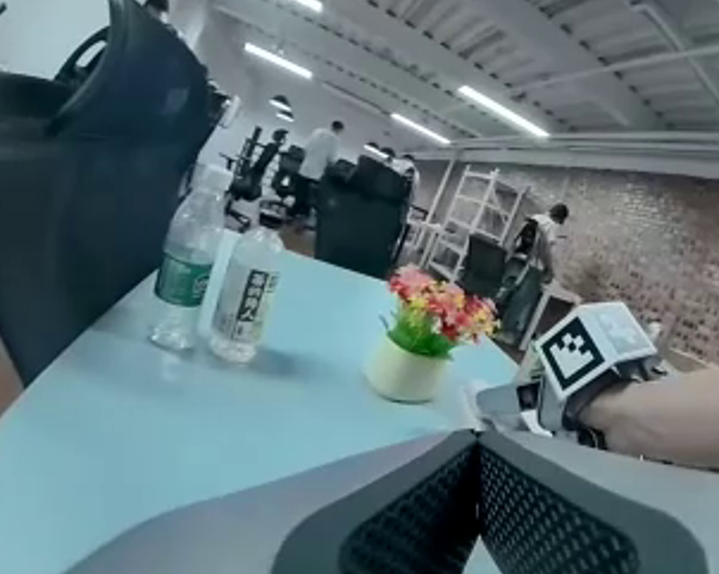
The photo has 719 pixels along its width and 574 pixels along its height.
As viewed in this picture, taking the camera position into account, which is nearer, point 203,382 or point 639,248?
point 203,382

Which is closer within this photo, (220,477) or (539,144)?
(220,477)

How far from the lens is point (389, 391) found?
0.534 metres

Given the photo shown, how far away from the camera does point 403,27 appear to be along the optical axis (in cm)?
355.6

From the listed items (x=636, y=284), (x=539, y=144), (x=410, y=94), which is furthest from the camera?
(x=410, y=94)

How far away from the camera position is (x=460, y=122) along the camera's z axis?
4.989m

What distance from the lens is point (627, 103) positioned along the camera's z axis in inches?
100.86

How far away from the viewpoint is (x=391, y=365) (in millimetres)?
532

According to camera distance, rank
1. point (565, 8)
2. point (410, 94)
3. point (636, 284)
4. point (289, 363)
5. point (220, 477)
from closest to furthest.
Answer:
point (220, 477), point (289, 363), point (565, 8), point (636, 284), point (410, 94)

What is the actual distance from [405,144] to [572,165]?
2.775m

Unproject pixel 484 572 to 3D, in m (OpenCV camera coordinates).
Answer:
(0.098, 0.280, 0.288)

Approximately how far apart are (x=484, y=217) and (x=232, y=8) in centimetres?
461.6

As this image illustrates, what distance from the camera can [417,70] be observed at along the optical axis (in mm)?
4629

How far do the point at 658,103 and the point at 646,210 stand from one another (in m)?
1.155

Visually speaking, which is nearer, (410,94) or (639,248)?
(639,248)

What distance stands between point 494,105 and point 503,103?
182mm

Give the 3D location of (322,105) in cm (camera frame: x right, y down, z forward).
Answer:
(-67.4, -270.4, 524.5)

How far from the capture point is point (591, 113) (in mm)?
3306

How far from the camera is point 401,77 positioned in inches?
188.41

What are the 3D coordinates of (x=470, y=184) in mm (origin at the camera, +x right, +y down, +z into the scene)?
(1565, -1511, 4955)

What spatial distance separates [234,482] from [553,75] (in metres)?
4.263

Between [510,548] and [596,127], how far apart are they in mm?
5022

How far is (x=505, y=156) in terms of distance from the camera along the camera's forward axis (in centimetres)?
479.8
